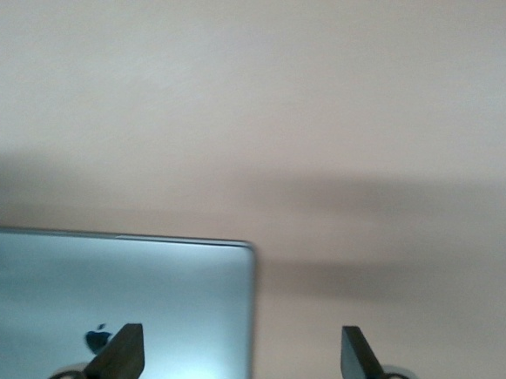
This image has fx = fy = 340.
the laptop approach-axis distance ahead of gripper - 0.157 meters.
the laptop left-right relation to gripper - Left.
